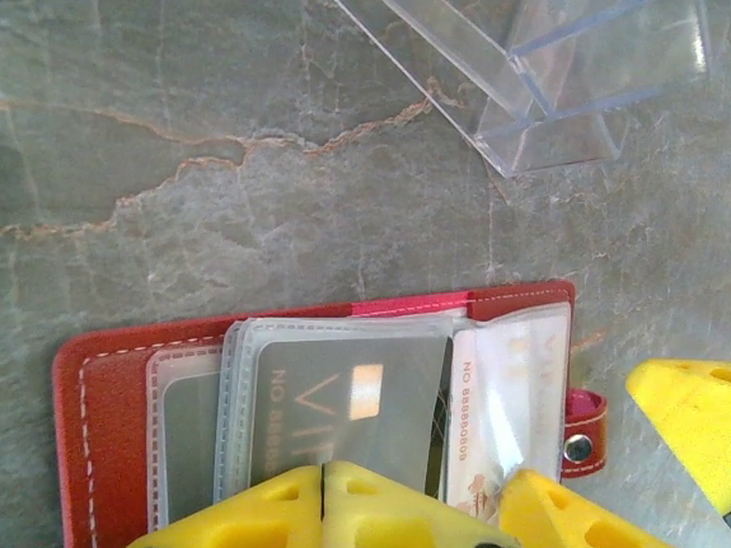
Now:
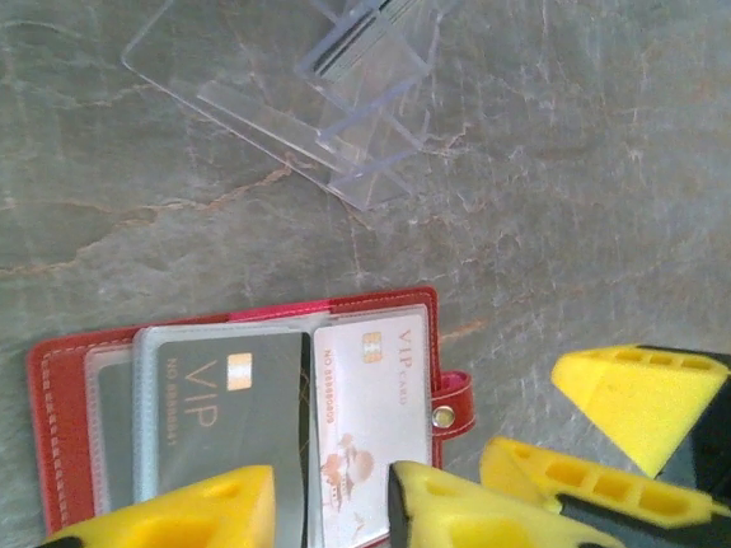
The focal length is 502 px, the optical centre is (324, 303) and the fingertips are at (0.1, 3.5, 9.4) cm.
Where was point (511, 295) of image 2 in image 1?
[631, 301]
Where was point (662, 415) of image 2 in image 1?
out of view
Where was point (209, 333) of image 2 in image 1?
[329, 333]
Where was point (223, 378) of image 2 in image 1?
[344, 401]
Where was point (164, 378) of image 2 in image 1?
[266, 400]
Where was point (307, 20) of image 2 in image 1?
out of view
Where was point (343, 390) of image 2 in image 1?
[482, 416]
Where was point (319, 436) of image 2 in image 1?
[449, 480]
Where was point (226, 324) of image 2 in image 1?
[350, 321]
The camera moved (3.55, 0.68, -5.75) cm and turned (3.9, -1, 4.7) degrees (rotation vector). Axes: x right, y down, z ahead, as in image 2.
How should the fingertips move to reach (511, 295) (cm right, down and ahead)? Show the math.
Same point in image 1: (631, 301)
Lens distortion: small
Corrected for the turn = (631, 301) rotated by (-3.9, 1, -4.7) degrees = (643, 310)
Shift in x = 643 - 511 = 132 px
Pixels from centre = 643 - 324 = 319 px
Depth = (focal length · move right - pixels from centre · move ahead) / shift = (502 · 3.55 - 319 · (-5.75)) / 132 = (1782.1 - (-1834.25)) / 132 = 3616.35 / 132 = 27.4 cm
Right of the camera = (x - centre x) · depth / focal length = (511 - 324) · 27.4 / 502 = 10.2 cm
Down from the camera = (y - centre y) · depth / focal length = (295 - 303) · 27.4 / 502 = -0.4 cm
From the fingertips = (right, down, depth) - fingertips = (10.2, -0.4, 27.4) - (0.1, 3.5, 9.4) = (10.1, -3.9, 18.0) cm
Is that point where the fingertips would close? no
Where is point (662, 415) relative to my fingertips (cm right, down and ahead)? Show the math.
Same point in image 1: out of view, so can't triangulate
Depth by eye ≈ 20.9 cm
Right of the camera ≈ 14.3 cm
Down from the camera ≈ 4.7 cm
From the fingertips = (right, down, depth) - fingertips = (14.3, 4.7, 20.9) - (0.1, 3.5, 9.4) = (14.2, 1.2, 11.5) cm
Is that point where the fingertips would close? no
